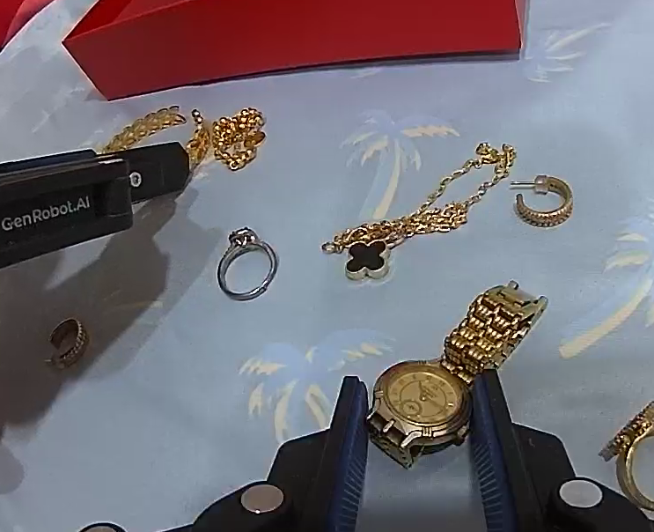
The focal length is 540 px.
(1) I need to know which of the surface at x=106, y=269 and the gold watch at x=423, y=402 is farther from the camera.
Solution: The surface at x=106, y=269
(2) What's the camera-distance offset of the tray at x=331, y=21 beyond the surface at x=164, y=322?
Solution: Roughly 3.7 centimeters
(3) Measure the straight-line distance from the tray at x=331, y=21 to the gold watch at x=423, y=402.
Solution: Roughly 16.0 centimeters
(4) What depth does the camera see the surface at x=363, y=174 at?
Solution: Roughly 18.6 centimeters
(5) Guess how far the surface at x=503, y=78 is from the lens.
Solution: Roughly 19.5 centimeters
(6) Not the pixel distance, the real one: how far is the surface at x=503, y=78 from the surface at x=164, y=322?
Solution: Roughly 15.3 centimeters
